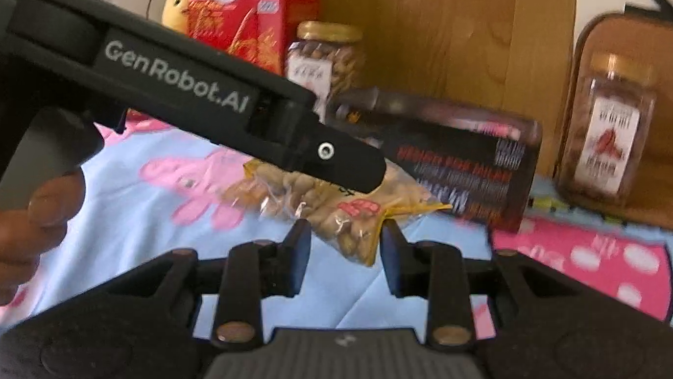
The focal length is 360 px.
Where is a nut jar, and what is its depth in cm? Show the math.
Location: (324, 59)
Opposite edges: (286, 56), (356, 80)
Apparent size = sqrt((356 - 286)^2 + (80 - 56)^2) = 74 px
True size: about 9.9 cm
Distance = focal length * true size / apparent size = 360 * 9.9 / 74 = 48.2 cm
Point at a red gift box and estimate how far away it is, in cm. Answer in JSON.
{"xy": [253, 26], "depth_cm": 49.5}
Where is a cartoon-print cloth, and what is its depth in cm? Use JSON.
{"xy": [156, 183], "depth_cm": 32.0}
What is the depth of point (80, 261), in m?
0.201
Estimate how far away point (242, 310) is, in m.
0.064
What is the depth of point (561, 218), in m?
0.312
